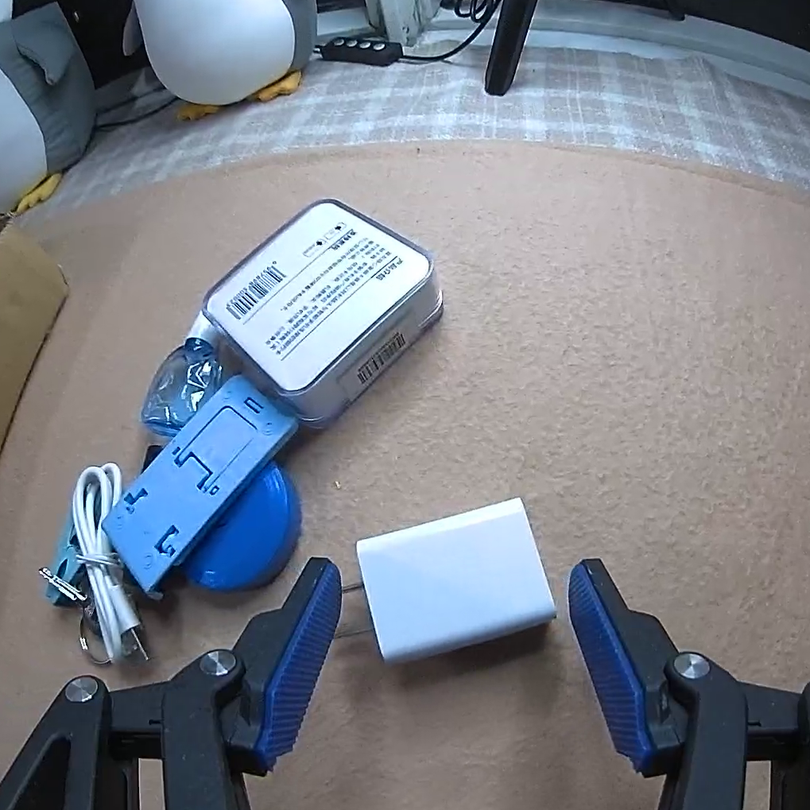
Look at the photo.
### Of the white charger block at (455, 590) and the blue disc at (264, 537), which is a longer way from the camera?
The blue disc is further.

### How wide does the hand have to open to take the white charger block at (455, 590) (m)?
It measures about 0.046m.

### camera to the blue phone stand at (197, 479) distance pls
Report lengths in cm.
Approximately 14.3cm.

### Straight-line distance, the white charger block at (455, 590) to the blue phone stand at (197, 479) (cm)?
Straight line: 9.0cm.

